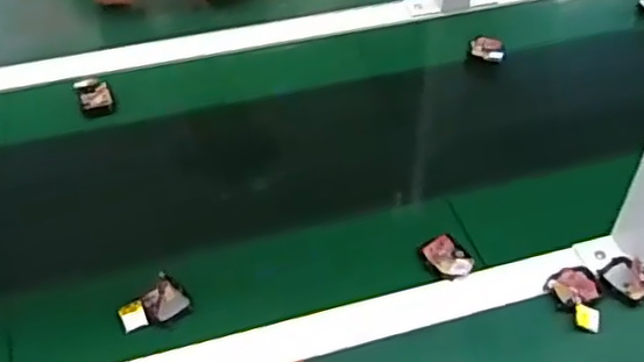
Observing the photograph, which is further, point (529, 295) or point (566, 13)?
point (566, 13)

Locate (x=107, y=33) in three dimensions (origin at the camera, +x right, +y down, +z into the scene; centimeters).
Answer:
(-27.5, -18.9, 98.5)

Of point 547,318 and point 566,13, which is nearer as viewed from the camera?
point 547,318

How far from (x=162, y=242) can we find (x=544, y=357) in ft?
1.508

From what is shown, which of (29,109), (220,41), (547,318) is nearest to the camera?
(547,318)

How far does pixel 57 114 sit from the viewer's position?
81.0 centimetres

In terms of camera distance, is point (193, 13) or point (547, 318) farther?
point (193, 13)

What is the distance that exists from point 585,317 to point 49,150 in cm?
56.7

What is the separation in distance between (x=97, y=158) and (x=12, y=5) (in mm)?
396

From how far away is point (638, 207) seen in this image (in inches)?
24.58

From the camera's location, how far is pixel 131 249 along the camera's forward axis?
834mm

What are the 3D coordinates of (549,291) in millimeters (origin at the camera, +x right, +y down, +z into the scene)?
(194, 94, 619)

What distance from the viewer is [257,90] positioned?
0.864 meters

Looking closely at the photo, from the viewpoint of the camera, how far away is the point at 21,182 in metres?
0.797

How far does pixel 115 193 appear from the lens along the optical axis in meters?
0.830

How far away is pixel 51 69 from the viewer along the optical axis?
2.724 feet

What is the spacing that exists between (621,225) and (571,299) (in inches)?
3.61

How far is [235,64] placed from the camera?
0.860 m

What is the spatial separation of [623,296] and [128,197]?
527 millimetres

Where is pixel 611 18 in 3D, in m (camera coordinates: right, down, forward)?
(0.375, -0.210, 0.957)

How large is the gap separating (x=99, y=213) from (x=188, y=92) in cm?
16.6

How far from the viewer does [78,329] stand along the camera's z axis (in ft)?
2.005

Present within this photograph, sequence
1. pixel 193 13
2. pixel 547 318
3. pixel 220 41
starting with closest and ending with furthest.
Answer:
1. pixel 547 318
2. pixel 220 41
3. pixel 193 13
